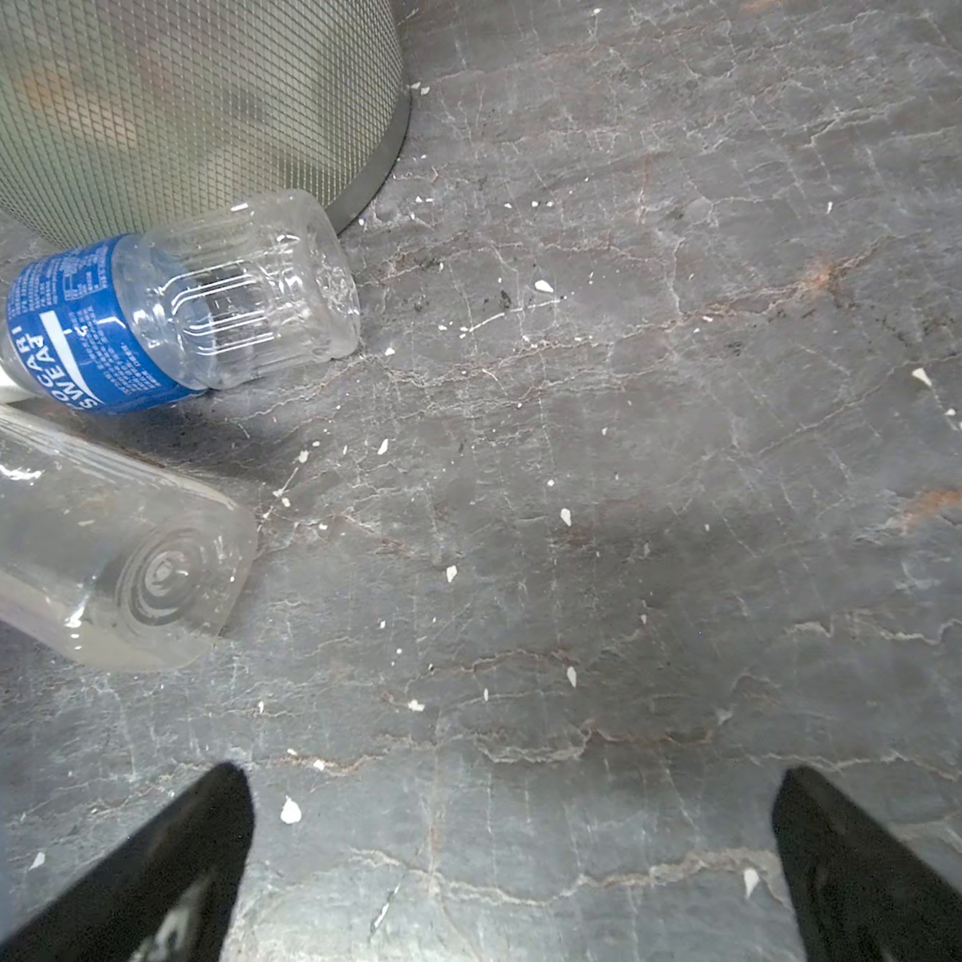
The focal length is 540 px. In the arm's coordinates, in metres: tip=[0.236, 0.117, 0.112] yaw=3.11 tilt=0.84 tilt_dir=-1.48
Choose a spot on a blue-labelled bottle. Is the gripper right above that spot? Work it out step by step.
Blue-labelled bottle: at (156, 315)
Spot straight below the gripper: (549, 744)
Gap right in the picture ≈ -0.141 m
Gap up in the picture ≈ 0.141 m
Picture right, in the arm's axes = (cos(yaw), sin(yaw)) = (cos(3.11), sin(3.11)) = (-1.000, 0.032)
Picture up, in the arm's axes = (-sin(yaw), cos(yaw)) = (-0.032, -1.000)
Move = gap right × picture right + gap up × picture up = -0.141 × (-1.000, 0.032) + 0.141 × (-0.032, -1.000) = (0.136, -0.146) m
New position = tip + move = (0.236, 0.117) + (0.136, -0.146) = (0.372, -0.029) m
Distance to move = √(0.136² + (-0.146)²) = 0.200 m
Lined up (within 0.02 m)? 0.200 ≥ 0.02, so no
